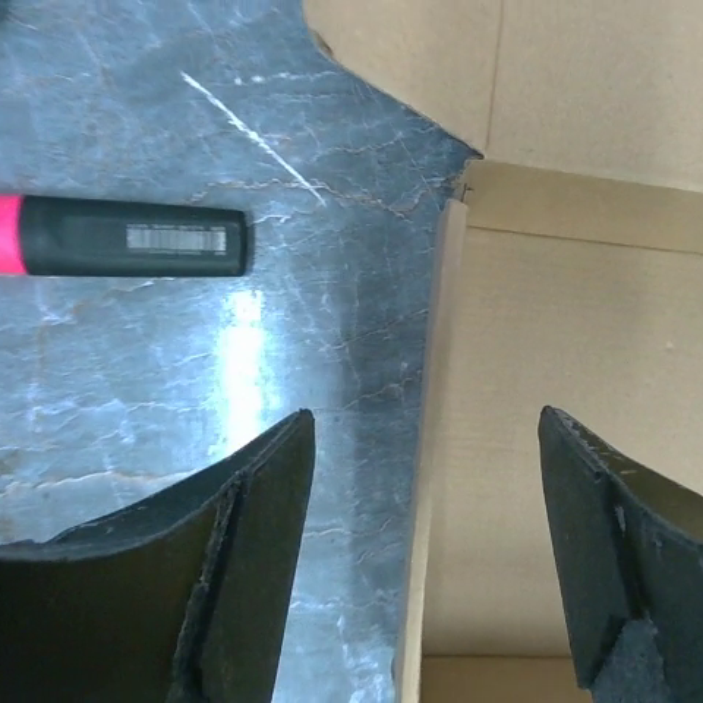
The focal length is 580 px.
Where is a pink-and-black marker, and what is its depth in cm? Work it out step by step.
Position in the image: (103, 233)
Edges: (102, 275), (105, 200)
Size in pixels = √((105 - 102)² + (275 - 200)²) = 75 px
Real size ≈ 2.6 cm
Depth = focal length · real size / size in pixels = 580 · 2.6 / 75 = 20.1 cm
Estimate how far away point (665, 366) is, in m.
0.238
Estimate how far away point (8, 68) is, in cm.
20.0
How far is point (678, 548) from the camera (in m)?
0.068
